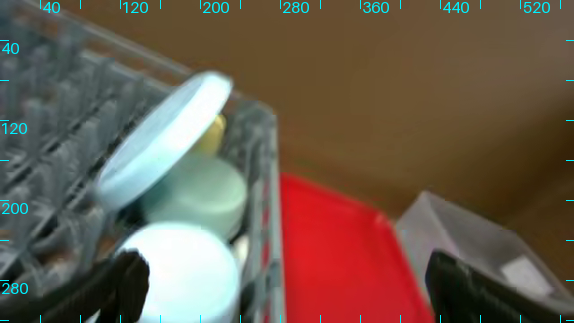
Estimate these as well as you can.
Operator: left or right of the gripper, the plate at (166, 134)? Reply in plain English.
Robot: Left.
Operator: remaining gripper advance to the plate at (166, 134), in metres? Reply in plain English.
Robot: 0.152m ahead.
